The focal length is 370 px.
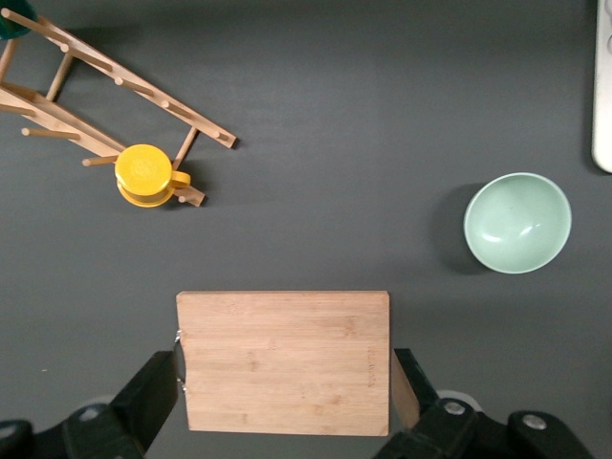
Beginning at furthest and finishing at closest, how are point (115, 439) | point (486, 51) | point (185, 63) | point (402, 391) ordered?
1. point (185, 63)
2. point (486, 51)
3. point (402, 391)
4. point (115, 439)

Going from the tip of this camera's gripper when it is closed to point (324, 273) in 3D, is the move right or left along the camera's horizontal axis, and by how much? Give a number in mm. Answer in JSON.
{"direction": "right", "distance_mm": 34}

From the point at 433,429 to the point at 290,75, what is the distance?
52.1 centimetres

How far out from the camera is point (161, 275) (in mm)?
592

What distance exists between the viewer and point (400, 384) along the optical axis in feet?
0.443

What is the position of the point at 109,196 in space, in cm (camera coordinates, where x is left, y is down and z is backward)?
(31.4, -5.8, -57.9)

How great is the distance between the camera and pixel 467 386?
578mm

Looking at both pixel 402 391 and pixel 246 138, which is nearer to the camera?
pixel 402 391

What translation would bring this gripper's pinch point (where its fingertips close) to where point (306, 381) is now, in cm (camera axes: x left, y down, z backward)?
(-0.6, 17.1, -42.1)

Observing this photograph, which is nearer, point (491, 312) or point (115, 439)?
point (115, 439)

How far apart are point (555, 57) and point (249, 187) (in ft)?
1.516

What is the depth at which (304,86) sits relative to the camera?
1.744ft

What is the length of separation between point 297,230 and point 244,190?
10.1cm

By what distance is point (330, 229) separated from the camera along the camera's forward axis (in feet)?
1.833

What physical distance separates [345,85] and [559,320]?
0.472 m

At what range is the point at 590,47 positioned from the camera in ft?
1.624

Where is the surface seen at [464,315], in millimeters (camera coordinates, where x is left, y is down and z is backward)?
(-236, 124, -562)

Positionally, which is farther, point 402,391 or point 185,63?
point 185,63

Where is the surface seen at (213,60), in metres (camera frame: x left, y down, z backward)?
(0.139, -0.251, -0.536)

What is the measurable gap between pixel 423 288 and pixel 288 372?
0.815 feet

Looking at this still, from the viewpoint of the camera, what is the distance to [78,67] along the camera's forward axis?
554 mm

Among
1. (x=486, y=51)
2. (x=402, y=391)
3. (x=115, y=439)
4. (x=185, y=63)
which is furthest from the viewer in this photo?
(x=185, y=63)

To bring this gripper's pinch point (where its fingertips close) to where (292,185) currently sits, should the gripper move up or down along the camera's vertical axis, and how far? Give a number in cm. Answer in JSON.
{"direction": "up", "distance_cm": 13.5}

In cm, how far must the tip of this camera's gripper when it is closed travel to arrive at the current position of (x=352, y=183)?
41.2

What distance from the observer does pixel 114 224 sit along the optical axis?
0.585 metres

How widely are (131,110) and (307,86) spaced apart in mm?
268

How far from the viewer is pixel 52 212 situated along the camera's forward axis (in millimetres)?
591
